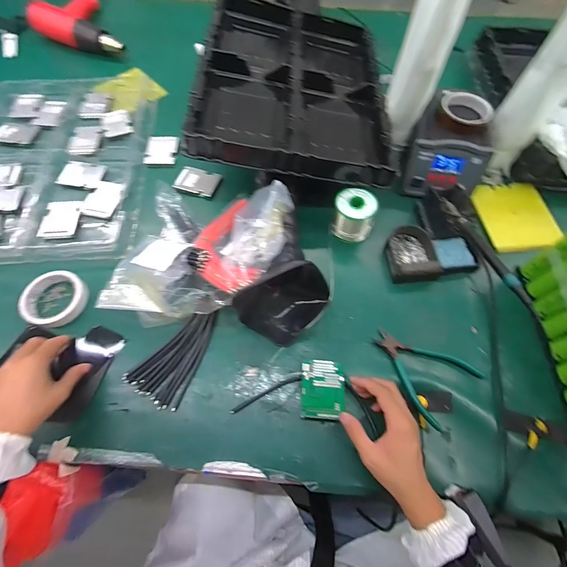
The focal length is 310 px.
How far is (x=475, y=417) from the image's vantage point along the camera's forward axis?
0.431 meters

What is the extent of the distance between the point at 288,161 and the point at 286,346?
0.950 ft

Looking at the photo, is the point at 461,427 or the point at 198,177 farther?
the point at 198,177

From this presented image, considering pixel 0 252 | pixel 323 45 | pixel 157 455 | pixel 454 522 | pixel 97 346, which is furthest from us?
pixel 323 45

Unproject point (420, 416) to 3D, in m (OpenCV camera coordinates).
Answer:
(0.191, 0.185, 0.435)

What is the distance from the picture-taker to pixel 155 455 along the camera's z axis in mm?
418

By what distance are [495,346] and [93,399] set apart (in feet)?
1.979

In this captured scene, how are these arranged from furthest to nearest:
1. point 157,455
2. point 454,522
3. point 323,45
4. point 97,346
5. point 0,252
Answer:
point 323,45
point 0,252
point 97,346
point 157,455
point 454,522

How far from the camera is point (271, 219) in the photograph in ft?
1.452

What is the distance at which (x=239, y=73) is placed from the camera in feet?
1.955

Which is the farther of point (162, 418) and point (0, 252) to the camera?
point (0, 252)

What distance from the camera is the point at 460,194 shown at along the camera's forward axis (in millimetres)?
537

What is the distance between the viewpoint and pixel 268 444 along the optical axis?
42.7 cm

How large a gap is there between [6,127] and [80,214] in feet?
1.035

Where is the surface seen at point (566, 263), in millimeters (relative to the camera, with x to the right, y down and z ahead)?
(410, -29, 453)

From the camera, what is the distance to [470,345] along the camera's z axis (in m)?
0.483

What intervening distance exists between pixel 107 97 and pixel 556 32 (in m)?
0.863

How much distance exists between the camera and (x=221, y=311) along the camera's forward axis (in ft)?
1.701

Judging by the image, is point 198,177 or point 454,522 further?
point 198,177

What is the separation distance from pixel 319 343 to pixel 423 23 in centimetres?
48.9

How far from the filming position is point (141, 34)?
39.78 inches

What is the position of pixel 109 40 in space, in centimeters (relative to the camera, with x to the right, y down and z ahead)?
(-43.0, -60.0, 77.1)

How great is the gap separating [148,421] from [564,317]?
24.09 inches
